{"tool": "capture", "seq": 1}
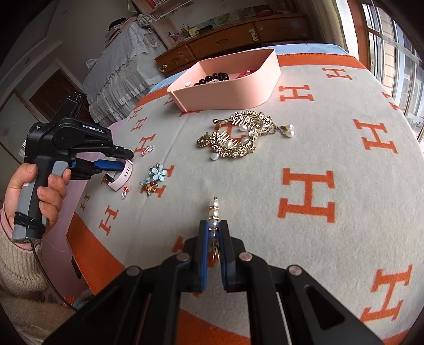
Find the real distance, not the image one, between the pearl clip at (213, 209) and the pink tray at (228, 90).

Approximately 14.6 cm.

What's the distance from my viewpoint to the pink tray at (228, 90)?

17.8 cm.

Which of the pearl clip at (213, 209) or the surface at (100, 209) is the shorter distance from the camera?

The pearl clip at (213, 209) is in front.

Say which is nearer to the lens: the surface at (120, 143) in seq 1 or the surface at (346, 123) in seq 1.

Should be the surface at (346, 123) in seq 1.

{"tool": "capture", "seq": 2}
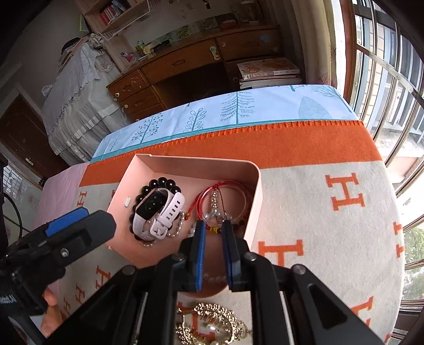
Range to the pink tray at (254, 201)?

Depth: 12.3 cm.

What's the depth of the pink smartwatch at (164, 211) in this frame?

Looks like 15.4 cm.

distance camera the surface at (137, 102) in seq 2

The depth is 98.1 cm.

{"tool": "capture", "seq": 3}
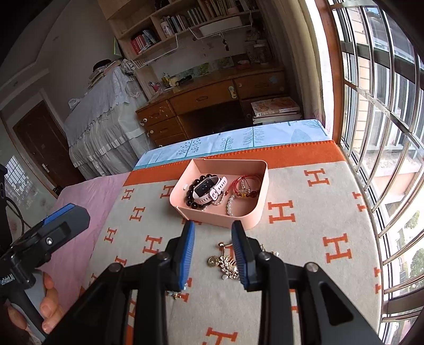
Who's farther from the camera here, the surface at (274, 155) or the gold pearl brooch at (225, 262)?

The surface at (274, 155).

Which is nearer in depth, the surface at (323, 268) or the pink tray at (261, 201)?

The surface at (323, 268) is in front.

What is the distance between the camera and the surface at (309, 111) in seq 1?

It's about 14.8 cm away.

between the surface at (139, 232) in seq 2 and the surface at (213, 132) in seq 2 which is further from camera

It would be the surface at (213, 132) in seq 2.

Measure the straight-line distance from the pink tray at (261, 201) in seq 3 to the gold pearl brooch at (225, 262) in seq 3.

It comes to 11.3 cm.

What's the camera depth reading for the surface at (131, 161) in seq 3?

Roughly 146.7 cm from the viewpoint.

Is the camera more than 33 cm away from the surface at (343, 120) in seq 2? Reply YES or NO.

NO

